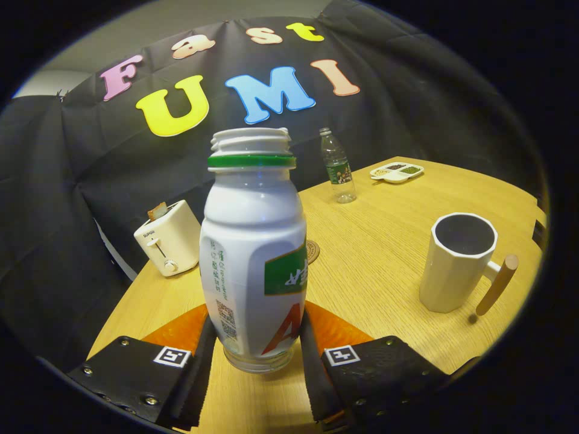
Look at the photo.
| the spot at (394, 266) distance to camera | 0.243 m |
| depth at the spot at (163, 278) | 0.413 m |
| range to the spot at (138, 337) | 0.196 m |
